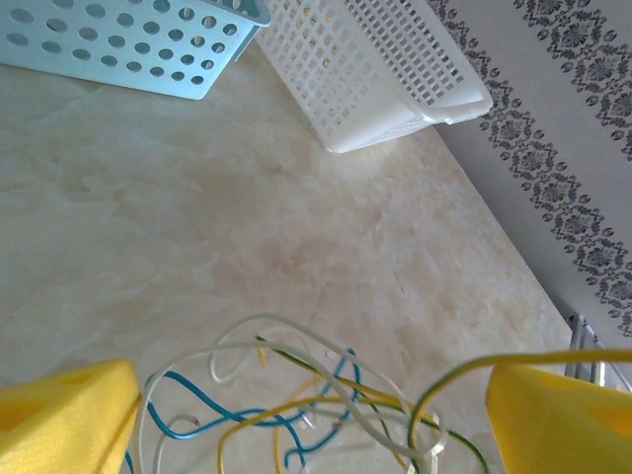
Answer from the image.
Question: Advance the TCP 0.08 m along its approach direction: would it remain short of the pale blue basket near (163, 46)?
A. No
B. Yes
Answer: B. Yes

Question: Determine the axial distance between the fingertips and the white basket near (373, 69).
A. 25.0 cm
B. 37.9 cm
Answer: A. 25.0 cm

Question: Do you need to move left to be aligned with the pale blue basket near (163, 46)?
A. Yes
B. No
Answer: A. Yes

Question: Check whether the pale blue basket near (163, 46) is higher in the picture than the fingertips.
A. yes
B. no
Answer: A. yes

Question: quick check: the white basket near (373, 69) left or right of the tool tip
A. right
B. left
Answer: A. right

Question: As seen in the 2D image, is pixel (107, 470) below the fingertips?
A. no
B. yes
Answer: B. yes

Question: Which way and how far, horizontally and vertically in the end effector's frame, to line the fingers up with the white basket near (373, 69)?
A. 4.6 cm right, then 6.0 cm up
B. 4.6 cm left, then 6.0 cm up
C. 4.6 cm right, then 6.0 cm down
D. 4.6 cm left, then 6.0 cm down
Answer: A. 4.6 cm right, then 6.0 cm up

